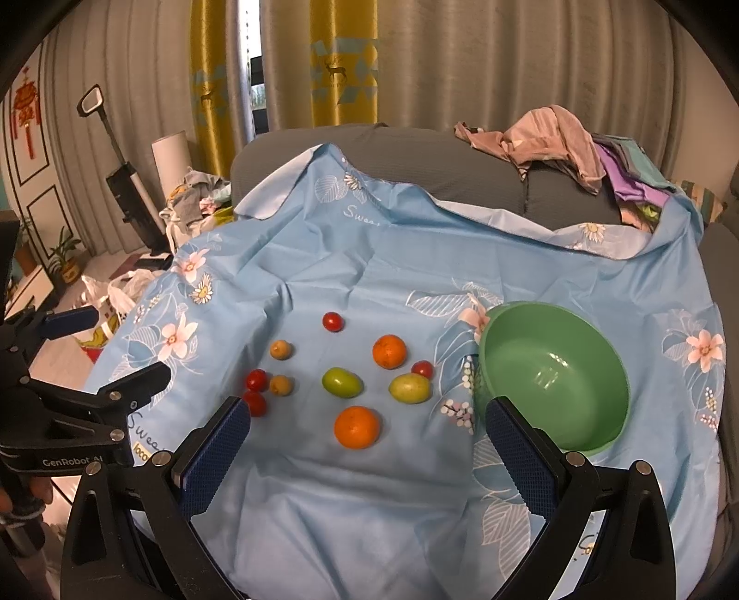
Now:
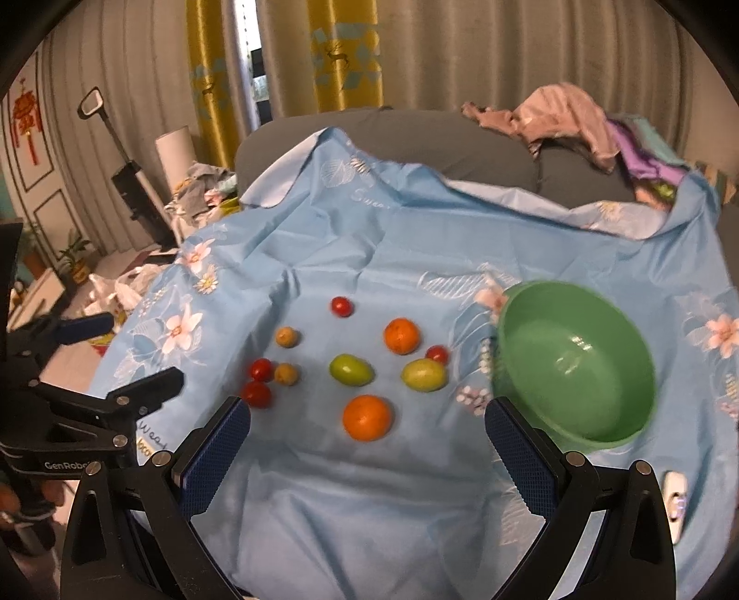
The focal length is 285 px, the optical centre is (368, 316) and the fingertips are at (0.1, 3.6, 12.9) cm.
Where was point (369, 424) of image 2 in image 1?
[359, 433]
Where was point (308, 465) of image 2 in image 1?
[302, 470]
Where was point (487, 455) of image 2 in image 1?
[468, 463]
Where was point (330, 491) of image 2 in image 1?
[323, 494]
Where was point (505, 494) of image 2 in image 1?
[485, 498]
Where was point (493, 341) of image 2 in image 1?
[475, 358]
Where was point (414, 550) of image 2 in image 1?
[403, 550]
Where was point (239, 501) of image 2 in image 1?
[237, 505]
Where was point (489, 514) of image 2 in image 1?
[469, 517]
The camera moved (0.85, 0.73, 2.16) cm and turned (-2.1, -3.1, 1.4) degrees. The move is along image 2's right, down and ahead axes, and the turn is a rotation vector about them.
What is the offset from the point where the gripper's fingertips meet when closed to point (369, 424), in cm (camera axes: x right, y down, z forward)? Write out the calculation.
Same point in image 1: (359, 433)
Lens distortion: small
Without the rotation = (359, 433) rotated by (2.1, 3.1, -1.4) degrees = (377, 421)
Parallax in x = 377 − 369 = 8 px, too small to triangulate
Depth ≈ 24.2 cm
Right of the camera ≈ 0.1 cm
Down from the camera ≈ 9.7 cm
From the fingertips = (right, down, depth) − fingertips = (0.1, 9.7, 24.2) − (0.1, 3.6, 12.9) = (0.0, 6.1, 11.3) cm
Between the fingers? no
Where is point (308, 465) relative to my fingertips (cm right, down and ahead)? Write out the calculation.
Same point in image 1: (302, 470)
Lens distortion: too large to triangulate
Depth ≈ 23.7 cm
Right of the camera ≈ -5.6 cm
Down from the camera ≈ 14.0 cm
From the fingertips = (right, down, depth) − fingertips = (-5.6, 14.0, 23.7) − (0.1, 3.6, 12.9) = (-5.7, 10.4, 10.8) cm
Between the fingers? no
